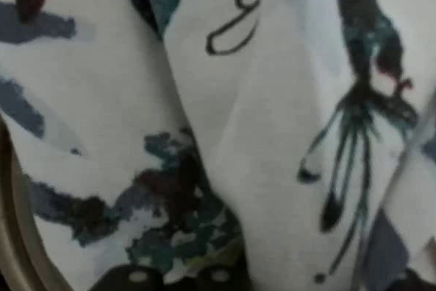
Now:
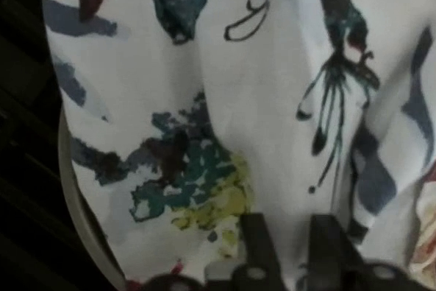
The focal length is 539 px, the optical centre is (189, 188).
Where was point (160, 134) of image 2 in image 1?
moved
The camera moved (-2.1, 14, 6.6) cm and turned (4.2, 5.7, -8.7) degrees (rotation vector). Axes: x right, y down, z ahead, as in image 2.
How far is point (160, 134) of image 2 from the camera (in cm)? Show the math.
In image 1: it moved, so can't triangulate
Depth ~ 18.6 cm
